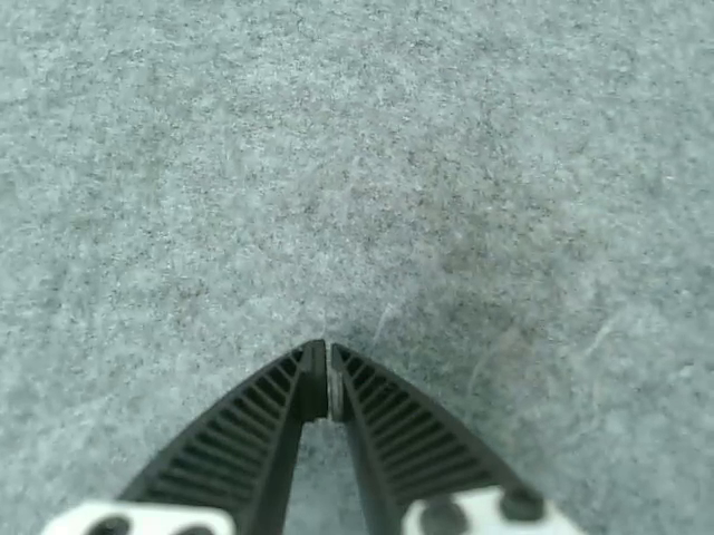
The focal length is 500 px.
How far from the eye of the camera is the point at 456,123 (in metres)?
0.212

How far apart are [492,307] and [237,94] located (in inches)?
5.16

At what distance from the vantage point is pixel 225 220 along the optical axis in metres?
0.183

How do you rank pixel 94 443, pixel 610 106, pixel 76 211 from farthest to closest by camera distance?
pixel 610 106
pixel 76 211
pixel 94 443

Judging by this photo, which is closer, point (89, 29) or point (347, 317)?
point (347, 317)

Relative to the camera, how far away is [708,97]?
0.233 metres

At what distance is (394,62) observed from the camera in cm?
22.0

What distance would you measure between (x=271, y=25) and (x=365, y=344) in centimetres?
14.7

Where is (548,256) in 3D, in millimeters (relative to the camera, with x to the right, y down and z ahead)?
(73, -4, 192)

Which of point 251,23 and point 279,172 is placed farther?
point 251,23

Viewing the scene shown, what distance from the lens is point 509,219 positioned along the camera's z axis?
0.196 meters

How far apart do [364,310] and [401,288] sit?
1.6cm

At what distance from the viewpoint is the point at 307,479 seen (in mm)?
154

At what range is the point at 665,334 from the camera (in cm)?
18.5

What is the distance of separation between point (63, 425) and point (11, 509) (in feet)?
0.084

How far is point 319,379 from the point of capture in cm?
12.2

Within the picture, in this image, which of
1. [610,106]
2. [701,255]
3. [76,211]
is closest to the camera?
[76,211]

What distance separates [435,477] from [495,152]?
0.156 meters

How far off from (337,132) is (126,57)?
91 millimetres

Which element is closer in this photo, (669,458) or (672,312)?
(669,458)

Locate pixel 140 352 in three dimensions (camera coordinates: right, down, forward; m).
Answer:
(-0.069, 0.027, 0.163)

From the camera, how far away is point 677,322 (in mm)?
187

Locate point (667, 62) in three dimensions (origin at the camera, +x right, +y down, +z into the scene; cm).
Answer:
(14.8, -9.7, 23.8)
